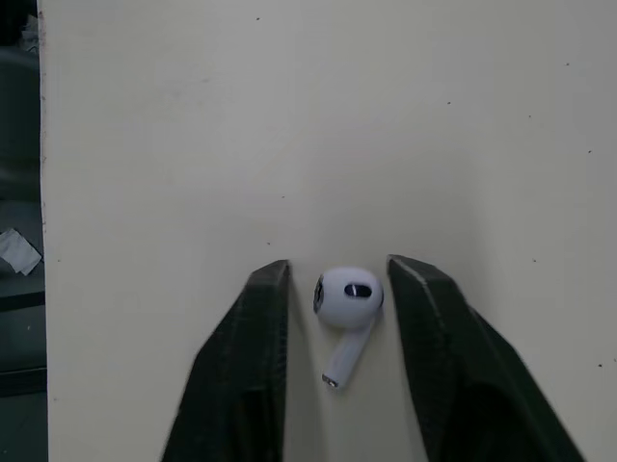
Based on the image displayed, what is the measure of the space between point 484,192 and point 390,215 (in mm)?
28

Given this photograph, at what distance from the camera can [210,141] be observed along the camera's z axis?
4.17 inches

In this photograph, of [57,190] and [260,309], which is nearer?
[260,309]

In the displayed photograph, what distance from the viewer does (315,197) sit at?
0.106 m

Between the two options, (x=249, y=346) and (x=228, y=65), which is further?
(x=228, y=65)

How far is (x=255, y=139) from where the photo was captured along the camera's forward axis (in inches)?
4.19

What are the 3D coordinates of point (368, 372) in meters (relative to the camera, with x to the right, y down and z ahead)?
(0.016, 0.038, 0.101)

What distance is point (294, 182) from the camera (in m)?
0.106

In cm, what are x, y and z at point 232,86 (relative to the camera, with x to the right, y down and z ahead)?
(-2.2, -4.2, 10.7)

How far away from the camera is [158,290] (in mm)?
104

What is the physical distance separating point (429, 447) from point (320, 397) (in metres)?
0.035

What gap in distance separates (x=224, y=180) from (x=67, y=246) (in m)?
0.048

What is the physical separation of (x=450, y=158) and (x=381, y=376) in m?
0.064

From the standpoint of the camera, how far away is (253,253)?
104mm

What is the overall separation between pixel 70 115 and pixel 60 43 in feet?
0.071

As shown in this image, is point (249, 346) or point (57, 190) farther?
point (57, 190)

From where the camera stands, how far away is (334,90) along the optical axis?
108mm

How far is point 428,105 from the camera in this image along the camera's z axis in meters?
0.108

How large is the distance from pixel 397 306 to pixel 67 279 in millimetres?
91

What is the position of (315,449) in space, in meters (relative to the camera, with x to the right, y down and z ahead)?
(0.001, 0.058, 0.099)

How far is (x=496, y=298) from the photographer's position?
0.346 ft
